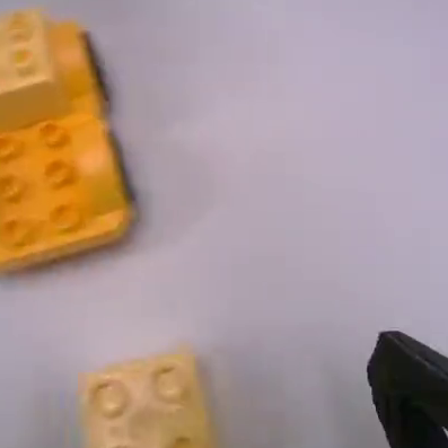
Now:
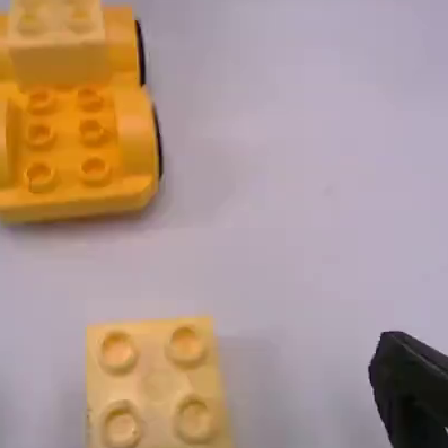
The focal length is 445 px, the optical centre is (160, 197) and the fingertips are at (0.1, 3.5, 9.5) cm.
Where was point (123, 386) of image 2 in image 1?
[117, 428]
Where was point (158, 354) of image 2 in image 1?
[145, 396]
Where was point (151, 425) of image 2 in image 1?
out of view
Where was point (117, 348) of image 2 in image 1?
[109, 393]
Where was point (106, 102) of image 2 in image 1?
[68, 137]
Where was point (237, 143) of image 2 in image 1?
[212, 142]
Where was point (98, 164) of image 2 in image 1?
[65, 210]
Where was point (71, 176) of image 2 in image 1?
[43, 226]
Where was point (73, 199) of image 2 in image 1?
[49, 247]
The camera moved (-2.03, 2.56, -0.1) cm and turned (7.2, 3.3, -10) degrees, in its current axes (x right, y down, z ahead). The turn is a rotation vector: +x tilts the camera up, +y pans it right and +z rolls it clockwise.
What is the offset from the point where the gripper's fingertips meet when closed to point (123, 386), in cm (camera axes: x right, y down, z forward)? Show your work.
Match in image 1: (117, 428)
Lens distortion: small
With the camera's turn undone = (117, 428) rotated by (-7.2, -3.3, 10) degrees = (38, 492)
Disparity in y = 492 - 386 = 106 px
Pixels from centre = 492 - 197 = 295 px
Depth = (focal length * move down - pixels from centre * move ahead) / disparity = (445 * 2.56 - 295 * (-0.1)) / 106 = (1139.2 - (-29.5)) / 106 = 1168.7 / 106 = 11.0 cm
Right of the camera = (x - centre x) * depth / focal length = (123 - 160) * 11.0 / 445 = -0.9 cm
Down from the camera = (y - centre y) * depth / focal length = (386 - 197) * 11.0 / 445 = 4.7 cm
From the fingertips = (right, down, depth) - fingertips = (-0.9, 4.7, 11.0) - (0.1, 3.5, 9.5) = (-1.0, 1.2, 1.5) cm
Would closing now pinch that exact spot? maybe
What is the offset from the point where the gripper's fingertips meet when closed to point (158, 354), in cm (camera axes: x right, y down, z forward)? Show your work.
Match in image 1: (145, 396)
Lens distortion: small
With the camera's turn undone = (145, 396) rotated by (-7.2, -3.3, 10) degrees = (75, 460)
Disparity in y = 460 - 354 = 106 px
Pixels from centre = 460 - 197 = 263 px
Depth = (focal length * move down - pixels from centre * move ahead) / disparity = (445 * 2.56 - 263 * (-0.1)) / 106 = (1139.2 - (-26.3)) / 106 = 1165.5 / 106 = 11.0 cm
Right of the camera = (x - centre x) * depth / focal length = (158 - 160) * 11.0 / 445 = 0.0 cm
Down from the camera = (y - centre y) * depth / focal length = (354 - 197) * 11.0 / 445 = 3.9 cm
From the fingertips = (right, down, depth) - fingertips = (0.0, 3.9, 11.0) - (0.1, 3.5, 9.5) = (-0.1, 0.4, 1.5) cm
Would closing now pinch that exact spot? maybe
